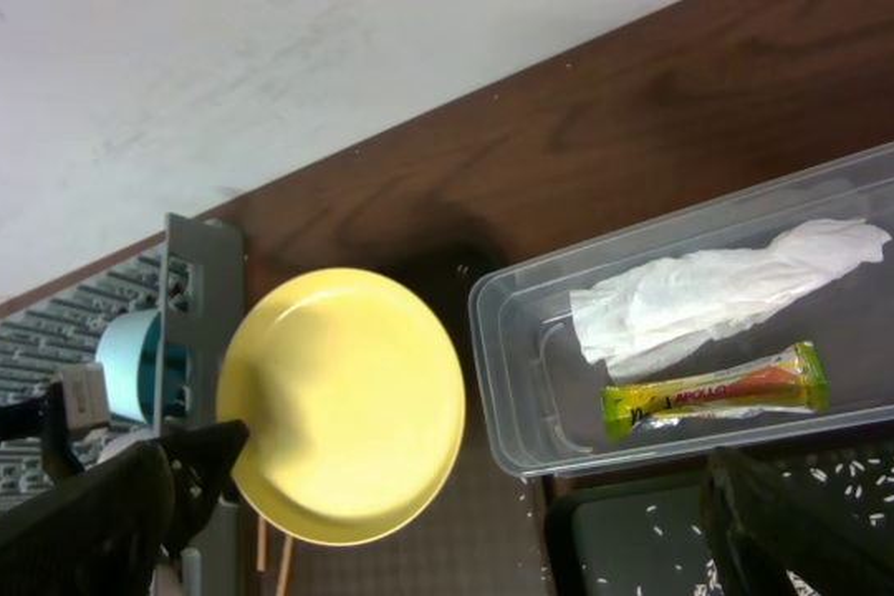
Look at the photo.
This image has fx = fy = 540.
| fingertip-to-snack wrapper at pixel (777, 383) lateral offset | right: 217 millimetres |
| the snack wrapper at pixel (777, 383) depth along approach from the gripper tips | 212 millimetres |
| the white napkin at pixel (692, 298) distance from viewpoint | 363 millimetres |
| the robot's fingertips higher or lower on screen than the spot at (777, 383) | lower |
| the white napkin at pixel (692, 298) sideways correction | right: 177 millimetres |
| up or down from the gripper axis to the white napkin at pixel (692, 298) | down |
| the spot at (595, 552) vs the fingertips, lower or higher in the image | lower |
